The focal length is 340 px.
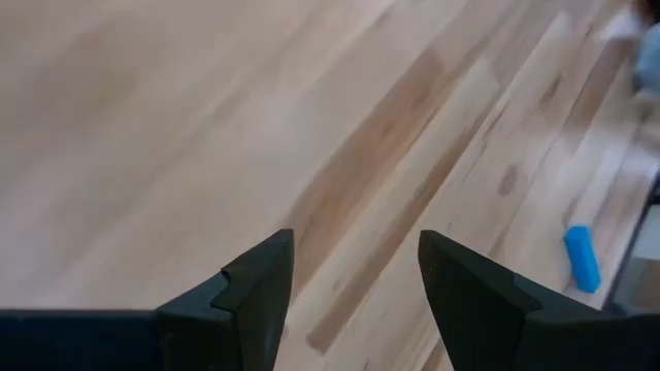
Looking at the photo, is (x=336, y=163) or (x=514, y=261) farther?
(x=514, y=261)

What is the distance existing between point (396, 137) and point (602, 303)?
0.389 m

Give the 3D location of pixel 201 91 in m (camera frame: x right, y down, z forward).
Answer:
(-0.071, -0.053, 0.180)

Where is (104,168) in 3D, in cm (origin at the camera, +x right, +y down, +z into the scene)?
(-10.9, -1.0, 15.9)

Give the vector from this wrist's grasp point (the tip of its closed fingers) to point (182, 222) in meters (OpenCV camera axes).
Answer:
(-0.090, -0.001, 0.067)

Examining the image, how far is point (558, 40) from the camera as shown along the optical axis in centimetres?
35.7

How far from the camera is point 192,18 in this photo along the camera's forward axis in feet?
0.581

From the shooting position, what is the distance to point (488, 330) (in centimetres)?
7.0

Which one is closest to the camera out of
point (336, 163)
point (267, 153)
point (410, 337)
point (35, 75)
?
point (35, 75)

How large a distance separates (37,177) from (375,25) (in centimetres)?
21.6

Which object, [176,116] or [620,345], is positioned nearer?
[620,345]

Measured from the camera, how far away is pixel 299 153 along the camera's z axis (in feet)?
0.687

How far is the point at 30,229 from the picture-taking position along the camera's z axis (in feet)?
0.479

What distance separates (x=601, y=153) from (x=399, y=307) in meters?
0.351

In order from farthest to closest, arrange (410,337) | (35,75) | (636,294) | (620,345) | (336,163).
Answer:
(636,294) > (410,337) > (336,163) > (35,75) > (620,345)

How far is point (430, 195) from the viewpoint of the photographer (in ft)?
0.874

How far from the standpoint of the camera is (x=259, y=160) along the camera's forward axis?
0.646 ft

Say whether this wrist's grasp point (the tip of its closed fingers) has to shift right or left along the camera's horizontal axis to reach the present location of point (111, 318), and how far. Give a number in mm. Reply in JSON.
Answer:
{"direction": "left", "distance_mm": 33}

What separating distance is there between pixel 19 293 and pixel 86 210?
0.043 meters

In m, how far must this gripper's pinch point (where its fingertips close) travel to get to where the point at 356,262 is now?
0.127

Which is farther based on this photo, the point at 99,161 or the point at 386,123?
the point at 386,123

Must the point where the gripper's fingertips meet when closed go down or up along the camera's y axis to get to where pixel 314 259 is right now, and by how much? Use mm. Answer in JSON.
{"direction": "down", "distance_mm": 26}

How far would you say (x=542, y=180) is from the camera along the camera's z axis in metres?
0.347

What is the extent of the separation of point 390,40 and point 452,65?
0.066 m

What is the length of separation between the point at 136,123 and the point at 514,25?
1.102ft

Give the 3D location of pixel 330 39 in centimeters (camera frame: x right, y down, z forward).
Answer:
(-0.1, -9.8, 21.9)

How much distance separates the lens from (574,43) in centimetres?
37.4
